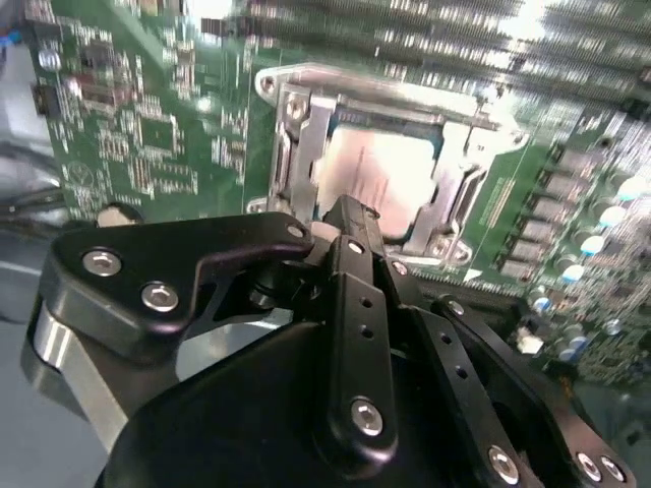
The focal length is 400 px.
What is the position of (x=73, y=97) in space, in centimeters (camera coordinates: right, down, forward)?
(-10.5, -6.1, 16.7)

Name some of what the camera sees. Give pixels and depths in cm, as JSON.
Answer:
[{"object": "cpu", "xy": [391, 168], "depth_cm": 15.7}]

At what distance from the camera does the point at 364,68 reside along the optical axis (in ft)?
0.470

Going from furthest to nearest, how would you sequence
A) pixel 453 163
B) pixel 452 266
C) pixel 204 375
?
pixel 452 266, pixel 453 163, pixel 204 375

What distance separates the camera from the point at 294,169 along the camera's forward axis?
164 mm

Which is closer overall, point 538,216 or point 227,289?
point 227,289

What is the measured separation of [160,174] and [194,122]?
1.28 inches

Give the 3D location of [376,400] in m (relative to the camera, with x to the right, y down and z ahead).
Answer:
(0.009, 0.026, 0.066)

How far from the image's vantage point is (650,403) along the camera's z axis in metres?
0.205

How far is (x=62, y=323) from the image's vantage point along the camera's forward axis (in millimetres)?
68

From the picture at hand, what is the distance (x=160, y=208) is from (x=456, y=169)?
13.5 centimetres

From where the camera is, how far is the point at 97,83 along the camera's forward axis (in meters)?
0.152

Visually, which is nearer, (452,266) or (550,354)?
(452,266)

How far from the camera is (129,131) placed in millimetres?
172

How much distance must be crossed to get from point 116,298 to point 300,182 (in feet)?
0.358

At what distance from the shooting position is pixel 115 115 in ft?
0.555

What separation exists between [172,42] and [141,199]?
2.97 inches

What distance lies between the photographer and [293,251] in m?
0.109
